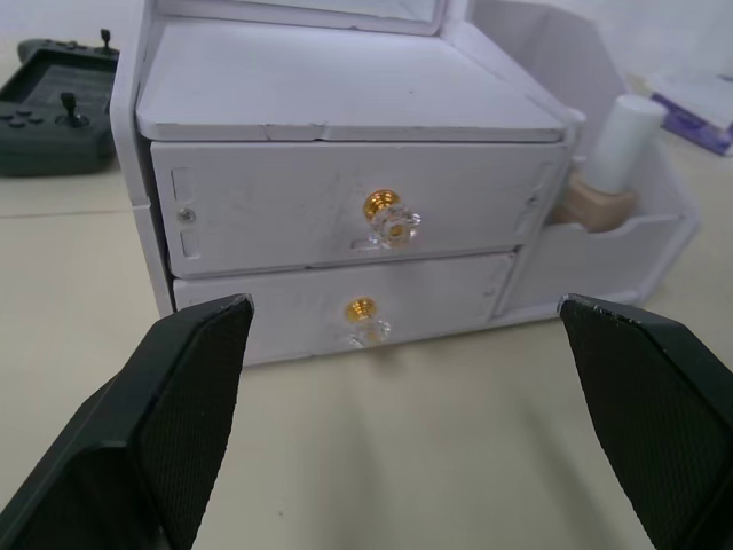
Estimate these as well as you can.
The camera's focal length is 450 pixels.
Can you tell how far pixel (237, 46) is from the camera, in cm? The depth is 21 cm.
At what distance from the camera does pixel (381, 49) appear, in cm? I'd say 24 cm.
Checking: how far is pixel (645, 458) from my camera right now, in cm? 7 cm.
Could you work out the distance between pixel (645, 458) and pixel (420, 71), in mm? Estimated: 196 mm.
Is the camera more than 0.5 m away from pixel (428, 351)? no
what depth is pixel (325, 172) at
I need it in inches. Roughly 6 in from the viewpoint.
